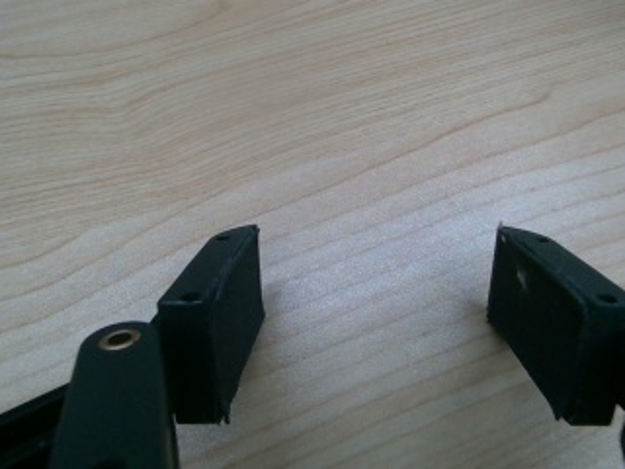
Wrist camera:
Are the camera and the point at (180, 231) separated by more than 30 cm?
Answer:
no
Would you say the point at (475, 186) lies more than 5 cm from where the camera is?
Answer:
yes
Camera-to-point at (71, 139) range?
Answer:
14.1 cm
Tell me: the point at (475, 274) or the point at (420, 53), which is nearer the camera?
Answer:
the point at (475, 274)
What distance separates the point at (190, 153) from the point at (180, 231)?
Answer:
2.9 cm
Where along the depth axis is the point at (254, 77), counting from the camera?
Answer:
15.3 cm
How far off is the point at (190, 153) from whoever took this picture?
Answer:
13.6 cm
